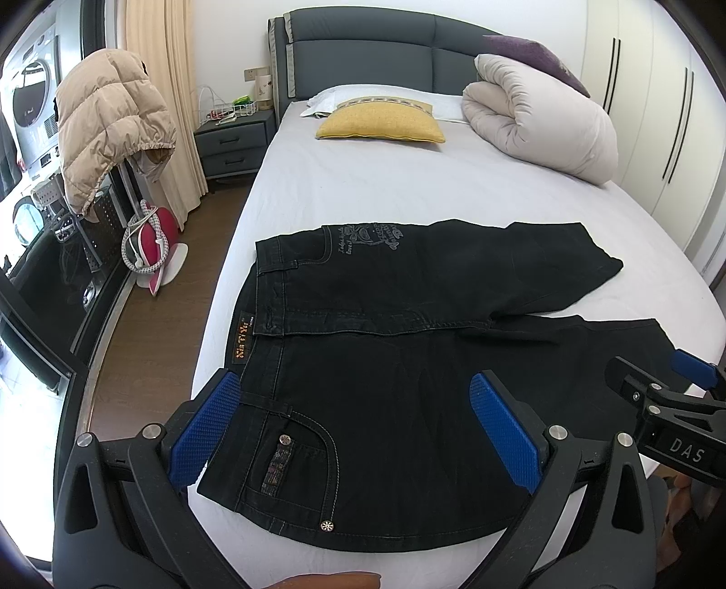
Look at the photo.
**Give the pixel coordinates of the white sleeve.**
not in the image

**Would you say the white-sheeted bed near (408,190) or the point at (359,55) is farther from the camera?**
the point at (359,55)

**Where in the image do you see the rolled white quilt, and how far from the camera (in millimetres)?**
(539,122), 731 millimetres

**Between the point at (132,320) and the point at (192,308), what's the distance?**
384 millimetres

**Find a yellow rectangular cushion and give the pixel.**
(381,123)

